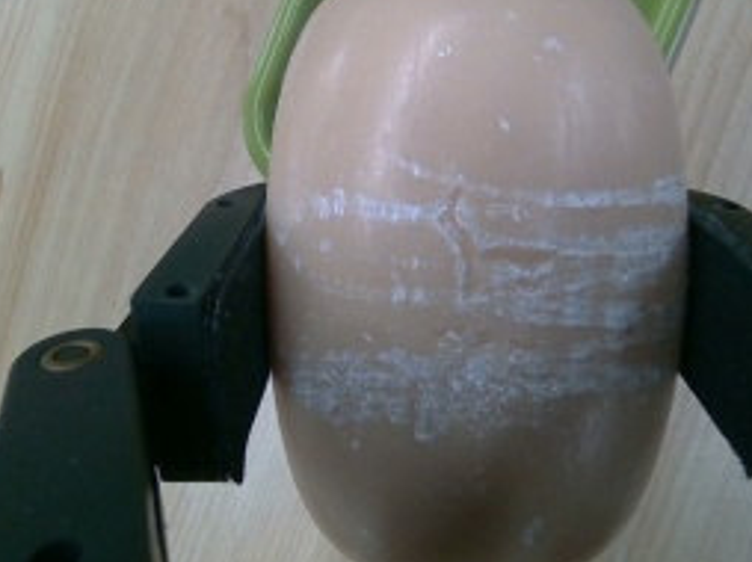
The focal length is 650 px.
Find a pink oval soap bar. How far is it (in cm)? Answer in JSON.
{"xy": [478, 187], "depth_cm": 6.9}
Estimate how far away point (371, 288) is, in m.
0.073
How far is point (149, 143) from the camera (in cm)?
20.0
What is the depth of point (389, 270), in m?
0.072
